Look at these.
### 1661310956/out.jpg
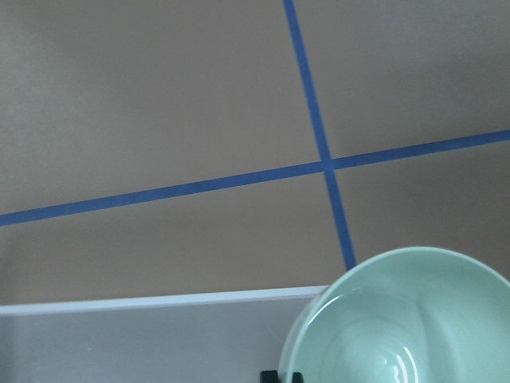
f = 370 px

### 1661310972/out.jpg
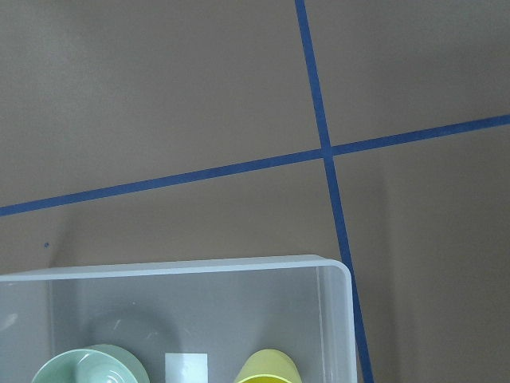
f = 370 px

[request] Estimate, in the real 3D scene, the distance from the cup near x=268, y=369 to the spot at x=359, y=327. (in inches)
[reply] 4.4 inches.
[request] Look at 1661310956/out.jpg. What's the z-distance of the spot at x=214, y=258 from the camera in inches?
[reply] 12.5 inches.
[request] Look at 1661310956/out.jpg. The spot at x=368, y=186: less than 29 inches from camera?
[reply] Yes.
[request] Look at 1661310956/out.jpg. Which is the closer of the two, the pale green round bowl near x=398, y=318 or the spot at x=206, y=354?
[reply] The pale green round bowl near x=398, y=318.
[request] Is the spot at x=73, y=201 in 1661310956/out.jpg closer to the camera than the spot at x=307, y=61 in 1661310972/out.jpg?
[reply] Yes.
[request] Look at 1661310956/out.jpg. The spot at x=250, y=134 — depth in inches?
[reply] 13.2 inches.
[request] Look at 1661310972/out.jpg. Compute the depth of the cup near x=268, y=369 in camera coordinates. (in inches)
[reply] 12.5 inches.
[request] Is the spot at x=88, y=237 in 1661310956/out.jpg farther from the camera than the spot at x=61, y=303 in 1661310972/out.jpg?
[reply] No.
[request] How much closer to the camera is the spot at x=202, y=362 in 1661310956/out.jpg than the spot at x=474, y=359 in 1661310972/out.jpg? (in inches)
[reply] 2.5 inches.
